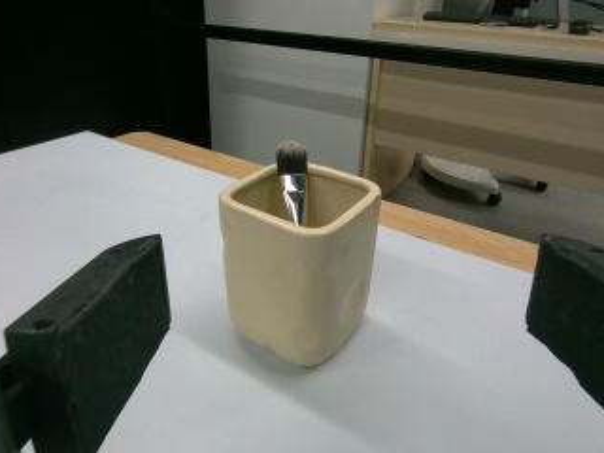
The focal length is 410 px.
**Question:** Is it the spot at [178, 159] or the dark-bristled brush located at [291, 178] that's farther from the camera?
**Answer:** the spot at [178, 159]

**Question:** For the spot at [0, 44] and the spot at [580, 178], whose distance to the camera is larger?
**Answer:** the spot at [580, 178]

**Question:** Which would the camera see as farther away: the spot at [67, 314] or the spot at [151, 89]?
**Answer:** the spot at [151, 89]

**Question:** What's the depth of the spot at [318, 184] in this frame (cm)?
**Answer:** approx. 28.2 cm

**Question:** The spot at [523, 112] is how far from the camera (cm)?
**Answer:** approx. 121.7 cm

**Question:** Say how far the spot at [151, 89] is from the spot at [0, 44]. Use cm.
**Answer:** approx. 47.3 cm

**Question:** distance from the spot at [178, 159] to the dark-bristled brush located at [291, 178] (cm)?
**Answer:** approx. 40.3 cm

